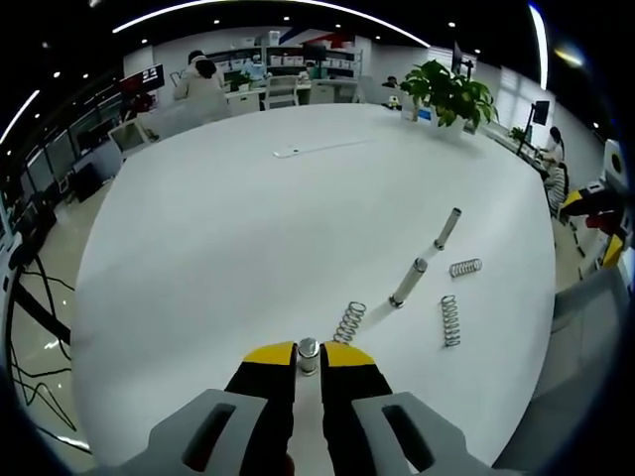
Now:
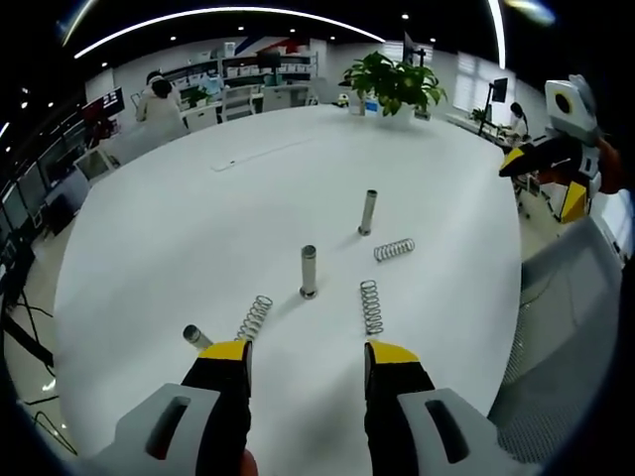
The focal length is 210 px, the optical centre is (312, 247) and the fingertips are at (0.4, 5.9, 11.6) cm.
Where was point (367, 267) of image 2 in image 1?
[443, 282]
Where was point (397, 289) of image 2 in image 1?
[468, 306]
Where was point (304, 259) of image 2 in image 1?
[414, 271]
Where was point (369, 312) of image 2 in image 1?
[449, 326]
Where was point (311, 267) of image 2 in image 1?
[416, 279]
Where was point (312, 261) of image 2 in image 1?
[420, 274]
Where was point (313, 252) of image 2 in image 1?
[423, 265]
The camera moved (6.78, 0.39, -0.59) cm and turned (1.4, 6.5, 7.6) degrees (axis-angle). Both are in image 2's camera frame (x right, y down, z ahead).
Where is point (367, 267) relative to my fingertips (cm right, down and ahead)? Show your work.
Match in image 1: (443, 282)
Lens distortion: too large to triangulate
Depth by eye ≈ 22.0 cm
Right of the camera = (x - centre x) × depth / focal length = (367 - 312) × 22.0 / 210 = 5.8 cm
Down from the camera = (y - centre y) × depth / focal length = (267 - 247) × 22.0 / 210 = 2.1 cm
From the fingertips = (right, down, depth) - fingertips = (5.8, 2.1, 22.0) - (0.4, 5.9, 11.6) = (5.4, -3.8, 10.4) cm
Between the fingers? no
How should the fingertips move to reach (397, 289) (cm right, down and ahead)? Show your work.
Match in image 1: (468, 306)
Lens distortion: too large to triangulate
Depth by eye ≈ 19.9 cm
Right of the camera ≈ 8.6 cm
Down from the camera ≈ 4.3 cm
From the fingertips = (right, down, depth) - fingertips = (8.6, 4.3, 19.9) - (0.4, 5.9, 11.6) = (8.2, -1.6, 8.3) cm
Between the fingers? no
